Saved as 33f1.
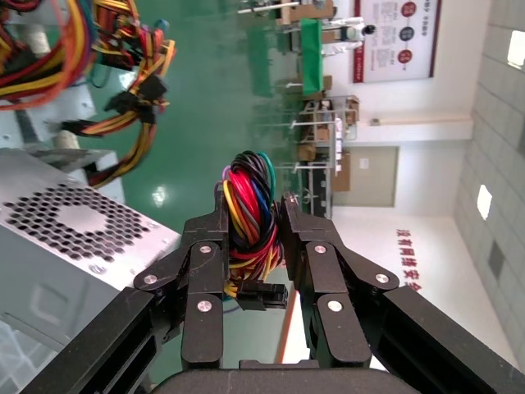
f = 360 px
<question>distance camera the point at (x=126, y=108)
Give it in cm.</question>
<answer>31.5cm</answer>
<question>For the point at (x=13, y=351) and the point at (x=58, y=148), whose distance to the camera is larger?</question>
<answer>The point at (x=13, y=351)</answer>
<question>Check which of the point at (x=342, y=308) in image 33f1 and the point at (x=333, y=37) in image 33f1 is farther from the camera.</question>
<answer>The point at (x=333, y=37) in image 33f1</answer>
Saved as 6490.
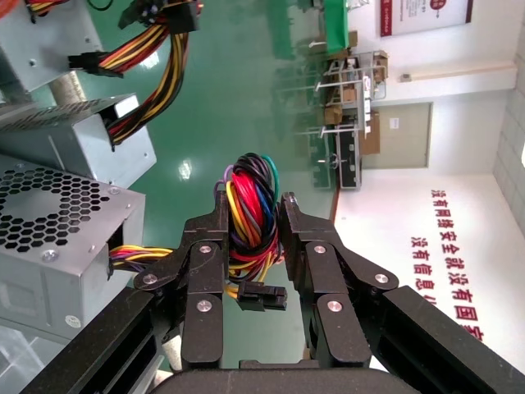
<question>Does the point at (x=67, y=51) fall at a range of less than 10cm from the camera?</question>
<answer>No</answer>
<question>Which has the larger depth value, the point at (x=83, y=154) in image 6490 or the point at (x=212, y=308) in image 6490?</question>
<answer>The point at (x=83, y=154) in image 6490</answer>
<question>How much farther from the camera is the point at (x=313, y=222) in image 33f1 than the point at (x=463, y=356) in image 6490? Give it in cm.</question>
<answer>5.8cm</answer>
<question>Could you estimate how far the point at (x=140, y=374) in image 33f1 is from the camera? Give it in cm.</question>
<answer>9.4cm</answer>
